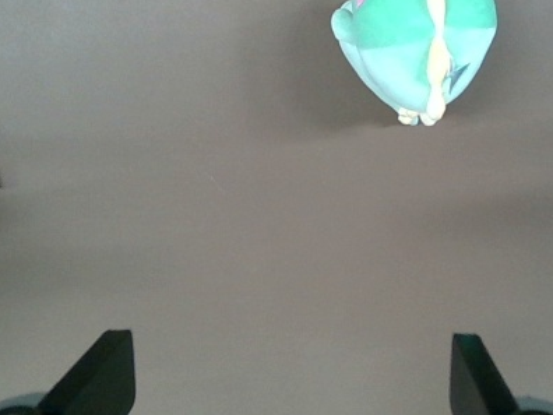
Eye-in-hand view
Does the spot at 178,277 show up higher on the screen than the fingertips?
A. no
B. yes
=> B
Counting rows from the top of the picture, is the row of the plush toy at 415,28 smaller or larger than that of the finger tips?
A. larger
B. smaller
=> B
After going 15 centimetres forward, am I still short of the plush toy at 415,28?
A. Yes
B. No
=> A
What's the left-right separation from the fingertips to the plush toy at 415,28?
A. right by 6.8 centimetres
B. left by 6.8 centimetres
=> A
